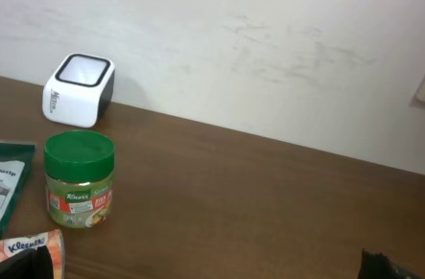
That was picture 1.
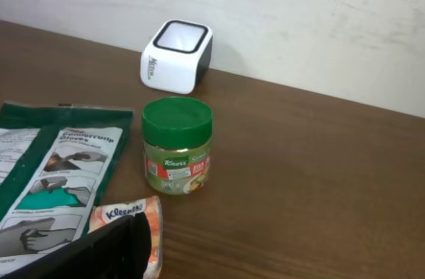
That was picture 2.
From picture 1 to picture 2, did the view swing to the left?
Yes.
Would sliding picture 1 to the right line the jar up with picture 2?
Yes.
